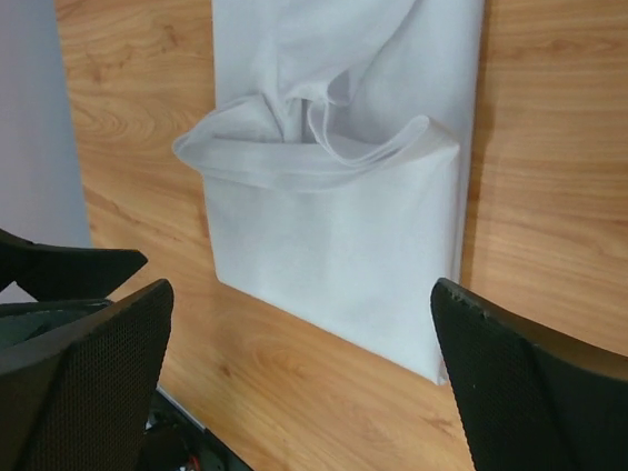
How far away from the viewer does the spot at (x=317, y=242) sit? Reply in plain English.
The camera depth at the spot at (x=317, y=242) is 12.4 inches.
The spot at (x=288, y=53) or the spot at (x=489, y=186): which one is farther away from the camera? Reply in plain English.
Measured from the camera, the farther of the spot at (x=288, y=53) and the spot at (x=489, y=186) is the spot at (x=288, y=53).
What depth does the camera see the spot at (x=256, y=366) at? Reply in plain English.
The spot at (x=256, y=366) is at a depth of 17.2 inches.
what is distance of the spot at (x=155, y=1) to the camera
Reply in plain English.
The spot at (x=155, y=1) has a depth from the camera of 15.9 inches.
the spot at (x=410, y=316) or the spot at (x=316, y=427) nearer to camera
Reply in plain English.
Measured from the camera, the closer of the spot at (x=410, y=316) and the spot at (x=316, y=427) is the spot at (x=410, y=316).
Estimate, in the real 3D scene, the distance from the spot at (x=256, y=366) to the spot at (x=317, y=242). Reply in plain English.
Between the spot at (x=256, y=366) and the spot at (x=317, y=242), the distance is 7.3 inches.
